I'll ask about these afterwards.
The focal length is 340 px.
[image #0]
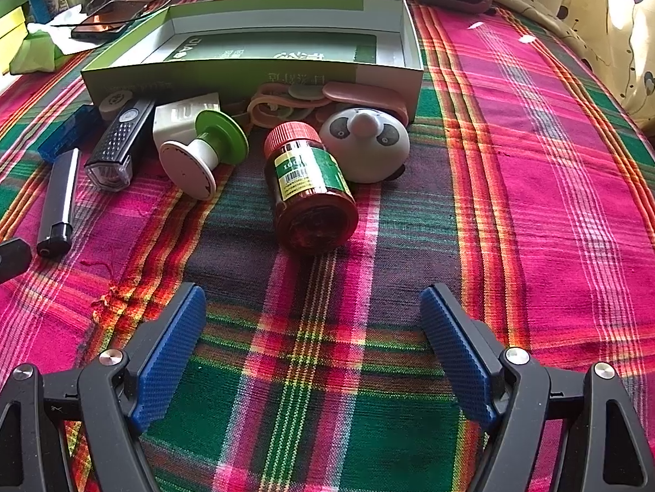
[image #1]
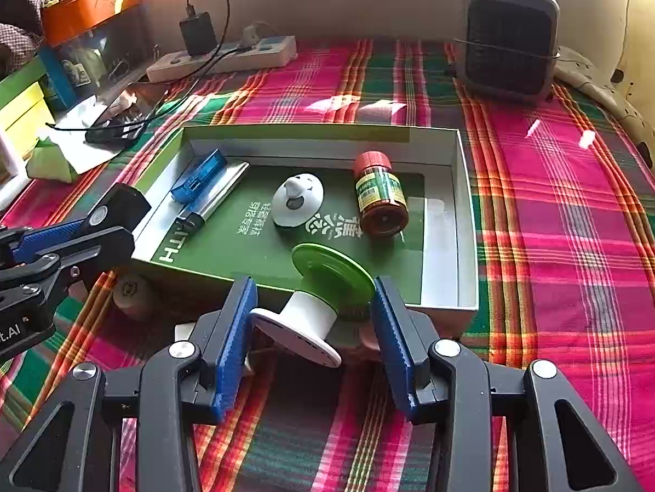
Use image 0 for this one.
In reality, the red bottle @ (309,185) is 2.9 centimeters wide.
